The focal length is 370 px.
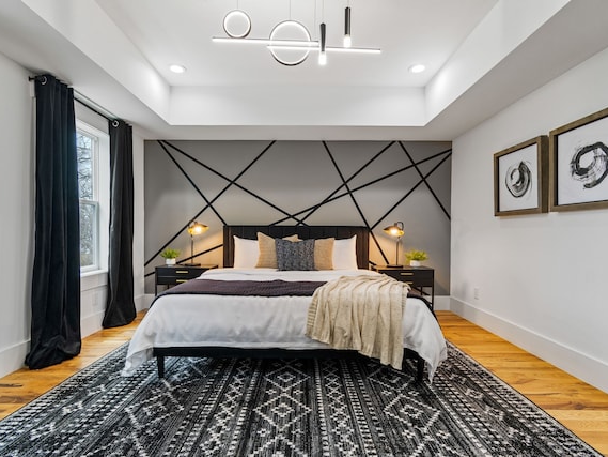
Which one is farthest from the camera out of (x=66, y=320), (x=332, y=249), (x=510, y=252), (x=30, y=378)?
(x=332, y=249)

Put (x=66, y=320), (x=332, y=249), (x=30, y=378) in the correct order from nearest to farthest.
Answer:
(x=30, y=378)
(x=66, y=320)
(x=332, y=249)

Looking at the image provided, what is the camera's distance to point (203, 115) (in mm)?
4339

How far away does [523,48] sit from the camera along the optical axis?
261cm

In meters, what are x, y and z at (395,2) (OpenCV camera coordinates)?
(0.68, -1.68, 2.79)

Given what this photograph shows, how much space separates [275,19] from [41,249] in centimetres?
263

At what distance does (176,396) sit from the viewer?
95.2 inches

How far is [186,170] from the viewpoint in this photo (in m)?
5.20

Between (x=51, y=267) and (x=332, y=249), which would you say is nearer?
(x=51, y=267)

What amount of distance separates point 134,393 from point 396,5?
3.34 m

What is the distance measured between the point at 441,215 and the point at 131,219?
161 inches

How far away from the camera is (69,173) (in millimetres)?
3252

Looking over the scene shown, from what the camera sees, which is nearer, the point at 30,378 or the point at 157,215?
the point at 30,378

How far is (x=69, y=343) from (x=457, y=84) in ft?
13.7

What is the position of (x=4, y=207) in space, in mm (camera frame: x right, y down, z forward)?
(-2238, -159, 2726)

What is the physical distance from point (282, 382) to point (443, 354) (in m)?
1.17

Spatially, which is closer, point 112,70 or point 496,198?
point 112,70

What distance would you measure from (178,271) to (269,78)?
8.35 ft

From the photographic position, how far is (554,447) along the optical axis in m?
1.91

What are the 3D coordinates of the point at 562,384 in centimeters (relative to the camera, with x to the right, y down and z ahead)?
(185, 112, 271)

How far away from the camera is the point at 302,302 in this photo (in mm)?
2725

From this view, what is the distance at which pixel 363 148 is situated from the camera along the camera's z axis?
5241 mm

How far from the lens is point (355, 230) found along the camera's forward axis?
16.7 ft
